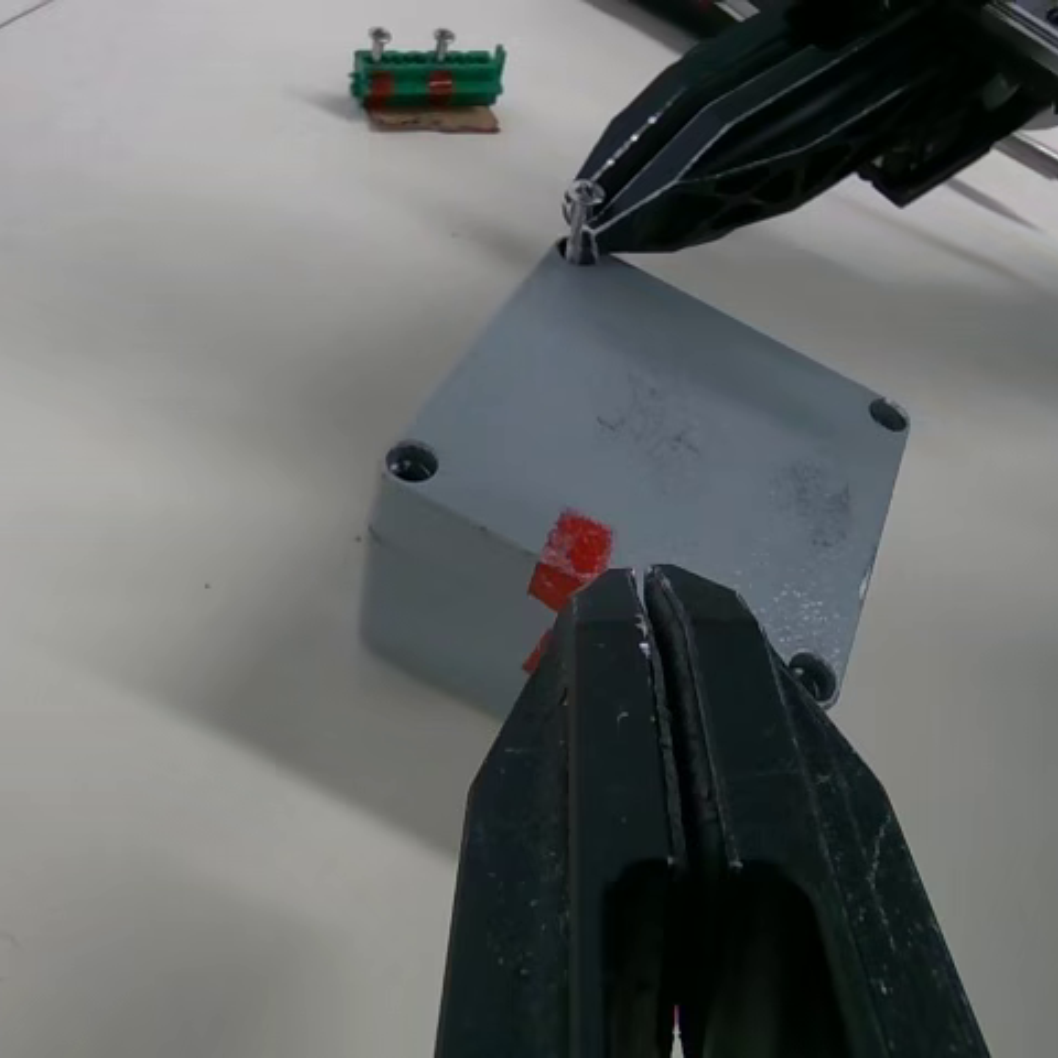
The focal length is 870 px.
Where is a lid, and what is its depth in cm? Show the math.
Pixel: (666, 441)
Opposite edges: (468, 356), (874, 559)
Span in pixels = √((874 − 468)² + (559 − 356)²) = 454 px
Actual span ≈ 7.5 cm
Depth = focal length × actual span / span in pixels = 870 × 7.5 / 454 = 14.4 cm
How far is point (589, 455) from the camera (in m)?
0.139
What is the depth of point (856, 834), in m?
0.059
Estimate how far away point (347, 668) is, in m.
0.163
